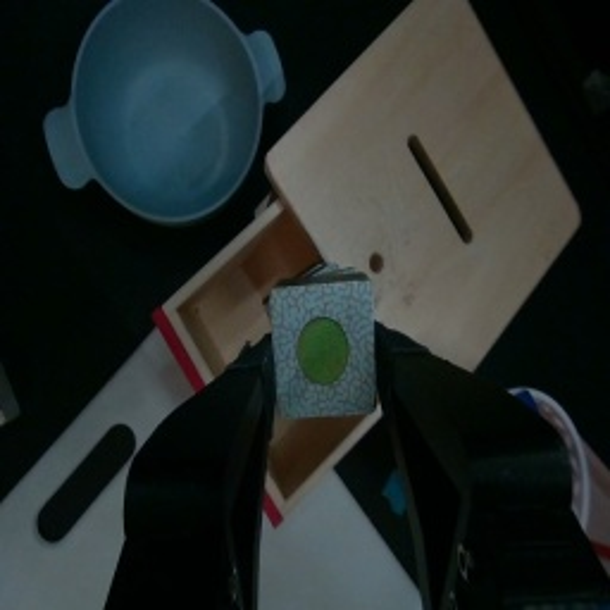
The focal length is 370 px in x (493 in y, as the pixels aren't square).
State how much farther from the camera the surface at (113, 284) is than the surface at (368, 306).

17.1 cm more distance.

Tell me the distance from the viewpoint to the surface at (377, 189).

Close to 22.5 cm.

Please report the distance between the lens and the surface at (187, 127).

That's 31.3 cm.

